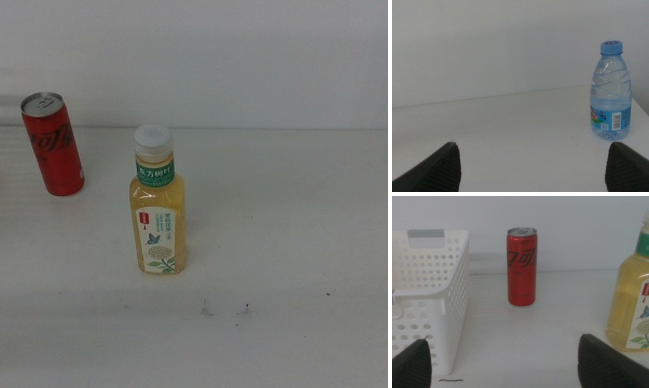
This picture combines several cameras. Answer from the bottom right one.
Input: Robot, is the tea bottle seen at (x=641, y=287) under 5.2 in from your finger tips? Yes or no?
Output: No.
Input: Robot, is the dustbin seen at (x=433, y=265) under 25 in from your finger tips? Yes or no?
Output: Yes.
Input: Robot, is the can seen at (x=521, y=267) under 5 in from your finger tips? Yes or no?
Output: No.
